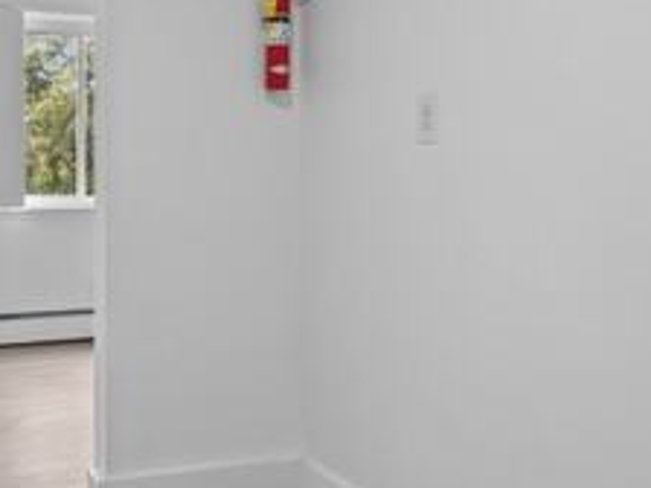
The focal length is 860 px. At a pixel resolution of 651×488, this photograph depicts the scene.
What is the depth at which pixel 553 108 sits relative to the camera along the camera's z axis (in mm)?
1954

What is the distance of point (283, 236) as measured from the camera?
2.88 metres

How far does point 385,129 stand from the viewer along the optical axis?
248 centimetres

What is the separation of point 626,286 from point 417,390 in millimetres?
755

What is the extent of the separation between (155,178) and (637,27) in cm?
143

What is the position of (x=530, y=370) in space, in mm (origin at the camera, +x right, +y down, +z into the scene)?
(431, 271, 2062)

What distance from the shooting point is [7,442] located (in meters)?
3.29

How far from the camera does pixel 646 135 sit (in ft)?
5.76

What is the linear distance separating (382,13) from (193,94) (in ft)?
2.09

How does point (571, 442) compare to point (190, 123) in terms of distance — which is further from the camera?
point (190, 123)

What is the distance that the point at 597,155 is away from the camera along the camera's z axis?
1.86 metres

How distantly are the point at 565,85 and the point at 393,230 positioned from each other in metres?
0.70

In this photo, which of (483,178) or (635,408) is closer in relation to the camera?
(635,408)

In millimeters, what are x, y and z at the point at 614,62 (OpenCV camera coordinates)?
(549, -365, 1810)

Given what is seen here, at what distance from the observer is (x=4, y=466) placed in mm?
3038

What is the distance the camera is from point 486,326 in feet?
7.14

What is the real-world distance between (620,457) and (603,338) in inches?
9.0

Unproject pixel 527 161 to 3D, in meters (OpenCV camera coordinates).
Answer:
(0.43, -0.19, 2.03)

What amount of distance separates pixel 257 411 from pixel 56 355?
234 cm

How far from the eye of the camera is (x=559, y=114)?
1.94 m

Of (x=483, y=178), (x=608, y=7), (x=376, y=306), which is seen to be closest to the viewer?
(x=608, y=7)

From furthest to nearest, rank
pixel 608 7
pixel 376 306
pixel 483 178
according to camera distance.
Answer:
pixel 376 306 → pixel 483 178 → pixel 608 7
